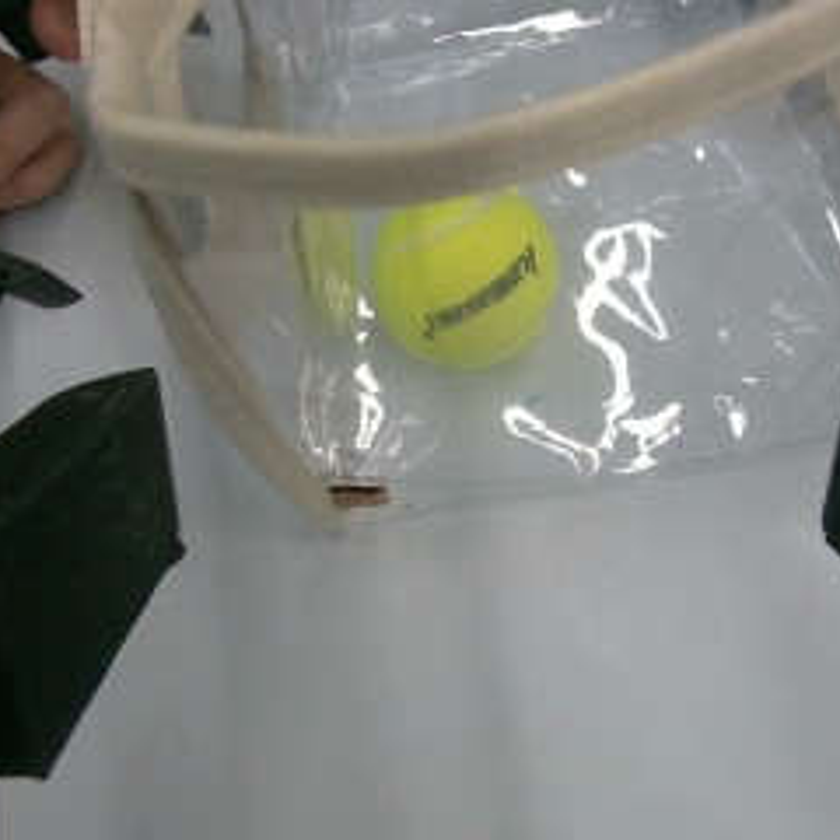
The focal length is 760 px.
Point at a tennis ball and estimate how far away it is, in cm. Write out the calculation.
Pixel: (467, 250)
Edges: (375, 299), (558, 268)
Size in the image = sqrt((558 - 375)^2 + (299 - 268)^2) = 186 px
Real size ≈ 6.3 cm
Depth = focal length * real size / size in the image = 760 * 6.3 / 186 = 25.7 cm
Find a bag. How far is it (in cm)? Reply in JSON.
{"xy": [817, 183], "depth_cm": 31.1}
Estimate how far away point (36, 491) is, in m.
0.068
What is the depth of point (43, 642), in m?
0.068
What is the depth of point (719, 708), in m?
0.266
